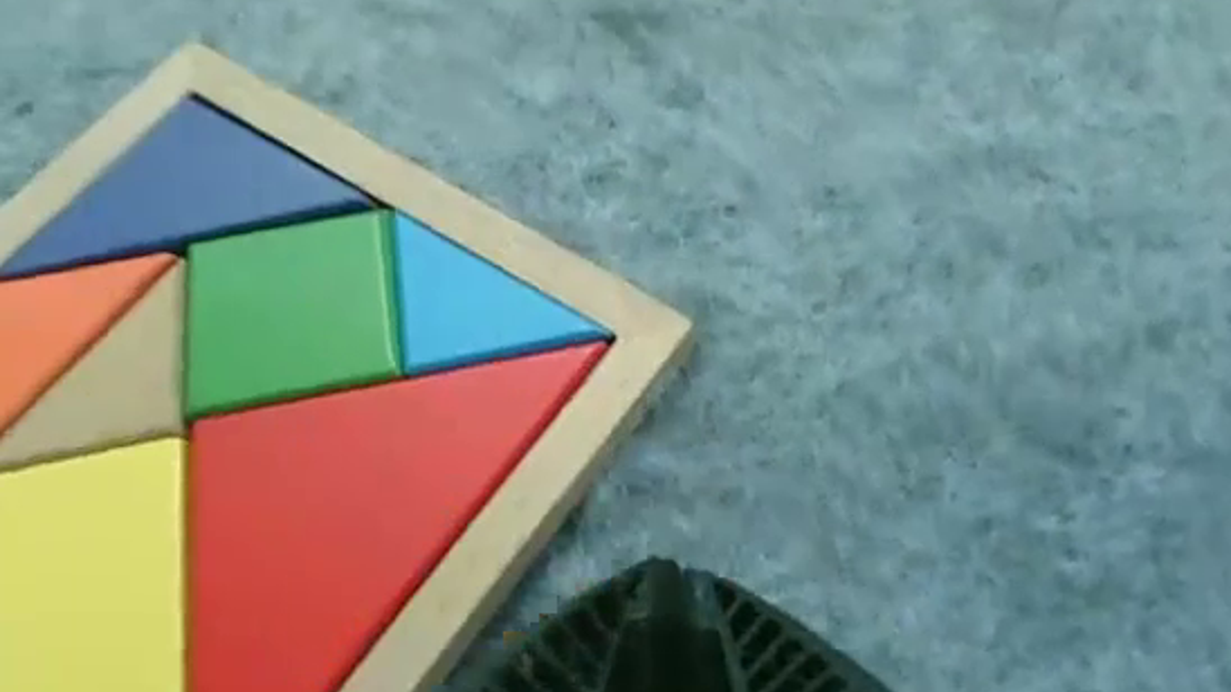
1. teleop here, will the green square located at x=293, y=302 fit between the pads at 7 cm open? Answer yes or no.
Yes
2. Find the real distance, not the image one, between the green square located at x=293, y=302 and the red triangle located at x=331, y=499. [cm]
3.8 cm
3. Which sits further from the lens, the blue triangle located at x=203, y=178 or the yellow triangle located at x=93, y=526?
The blue triangle
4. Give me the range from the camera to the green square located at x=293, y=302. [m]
0.170 m
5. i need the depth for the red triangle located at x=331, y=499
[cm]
15.5 cm
